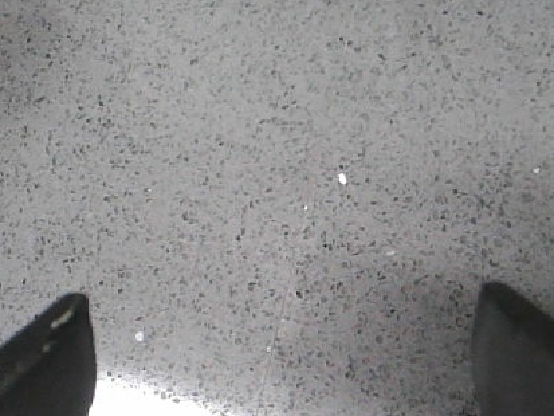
[request] Can you tell how far the point at (203,163) is from the camera?
[reply] 31.9 centimeters
[request] Using depth, how far is the point at (386,67) from the point at (315,148)?
[reply] 5.2 centimeters
[request] Measure the point at (372,230) to the point at (395,179), straight line.
[reply] 2.5 centimeters
[request] Could you estimate how far the point at (315,148) is from the camera?
[reply] 30.9 centimeters
[request] What's the depth to the point at (395,179)?
[reply] 29.8 centimeters
